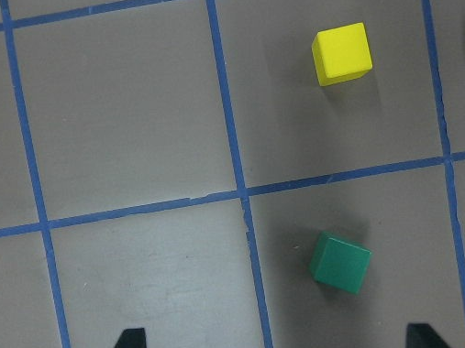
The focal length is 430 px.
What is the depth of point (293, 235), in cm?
50.1
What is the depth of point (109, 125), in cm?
49.9
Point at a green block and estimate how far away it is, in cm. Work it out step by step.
Pixel: (340, 261)
Edges: (332, 285), (347, 240)
Apparent size = sqrt((347 - 332)^2 + (285 - 240)^2) = 47 px
Real size ≈ 5.0 cm
Distance = focal length * real size / apparent size = 430 * 5.0 / 47 = 45.7 cm
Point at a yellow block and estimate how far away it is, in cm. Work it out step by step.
Pixel: (340, 48)
Edges: (335, 29), (347, 79)
Apparent size = sqrt((347 - 335)^2 + (79 - 29)^2) = 51 px
Real size ≈ 5.4 cm
Distance = focal length * real size / apparent size = 430 * 5.4 / 51 = 45.5 cm
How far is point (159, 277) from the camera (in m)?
0.506
